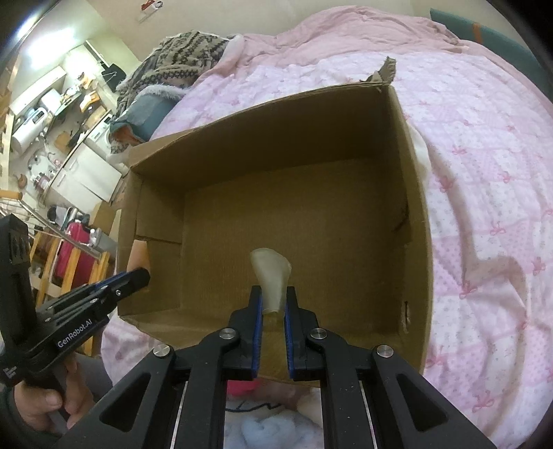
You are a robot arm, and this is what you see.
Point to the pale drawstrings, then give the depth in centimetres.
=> I don't see the pale drawstrings anywhere in the frame.
Who is nearer to the camera, the surface at [129, 135] or the surface at [211, 161]?
=> The surface at [129, 135] and the surface at [211, 161] differ in depth, and the closer of them is the surface at [211, 161].
How far into the scene is the box at pixel [411, 193], counting from the camera?
=> From the lens, the box at pixel [411, 193] is about 10.2 centimetres away.
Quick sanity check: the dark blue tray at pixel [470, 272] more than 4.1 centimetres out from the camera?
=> I don't see the dark blue tray anywhere in the frame.
